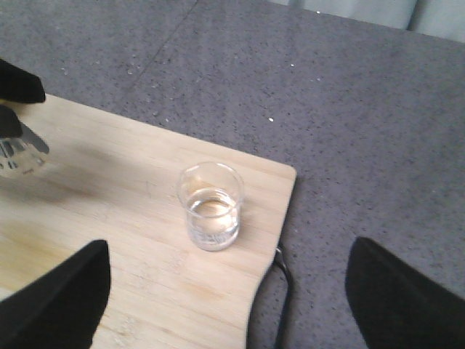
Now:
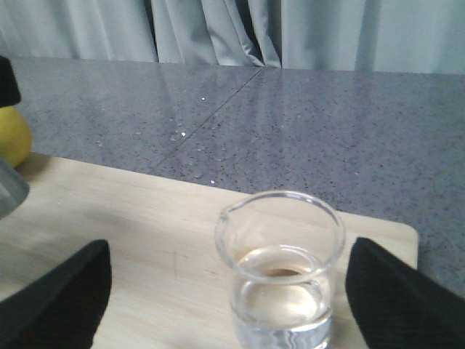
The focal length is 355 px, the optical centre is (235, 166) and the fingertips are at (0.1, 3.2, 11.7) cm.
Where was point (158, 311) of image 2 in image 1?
[141, 219]
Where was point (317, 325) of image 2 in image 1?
[230, 229]
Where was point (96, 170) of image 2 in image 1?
[73, 107]
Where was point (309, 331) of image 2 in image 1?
[225, 233]
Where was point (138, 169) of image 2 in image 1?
[105, 104]
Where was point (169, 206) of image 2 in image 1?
[138, 145]
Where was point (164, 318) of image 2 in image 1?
[146, 224]
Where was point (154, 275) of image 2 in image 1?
[135, 197]
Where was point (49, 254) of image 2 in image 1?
[57, 179]
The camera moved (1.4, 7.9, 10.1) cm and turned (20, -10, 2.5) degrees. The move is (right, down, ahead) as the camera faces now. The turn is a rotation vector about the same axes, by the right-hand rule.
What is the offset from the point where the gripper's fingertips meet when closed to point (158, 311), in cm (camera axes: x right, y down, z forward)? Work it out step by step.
Same point in image 1: (141, 219)
Lens distortion: small
Corrected for the turn = (141, 219) rotated by (-20, 10, -2.5) degrees = (204, 358)
Disparity in y = 358 - 311 = 47 px
Pixels from centre = 358 - 166 = 192 px
Depth = (focal length * move down - pixels from centre * move ahead) / disparity = (355 * 7.9 - 192 * 10.1) / 47 = (2804.5 - 1939.2) / 47 = 865.3 / 47 = 18.4 cm
Right of the camera = (x - centre x) * depth / focal length = (158 - 235) * 18.4 / 355 = -4.0 cm
Down from the camera = (y - centre y) * depth / focal length = (311 - 166) * 18.4 / 355 = 7.5 cm
Offset = (right, down, depth) - fingertips = (-4.0, 7.5, 18.4) - (0.1, 3.2, 11.7) = (-4.1, 4.3, 6.7) cm
Between the fingers? no
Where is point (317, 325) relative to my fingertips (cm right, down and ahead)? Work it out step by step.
Same point in image 1: (230, 229)
Lens distortion: small
Corrected for the turn = (230, 229) rotated by (-20, 10, -2.5) degrees = (303, 373)
Disparity in y = 373 - 325 = 48 px
Pixels from centre = 373 - 166 = 207 px
Depth = (focal length * move down - pixels from centre * move ahead) / disparity = (355 * 7.9 - 207 * 10.1) / 48 = (2804.5 - 2090.7) / 48 = 713.8 / 48 = 14.9 cm
Right of the camera = (x - centre x) * depth / focal length = (317 - 235) * 14.9 / 355 = 3.4 cm
Down from the camera = (y - centre y) * depth / focal length = (325 - 166) * 14.9 / 355 = 6.7 cm
Offset = (right, down, depth) - fingertips = (3.4, 6.7, 14.9) - (0.1, 3.2, 11.7) = (3.3, 3.5, 3.2) cm
Between the fingers? no
